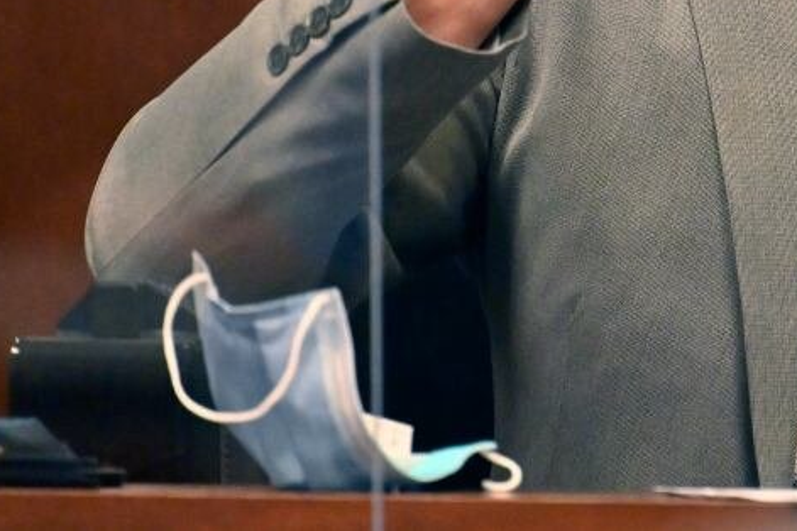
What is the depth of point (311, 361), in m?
4.455
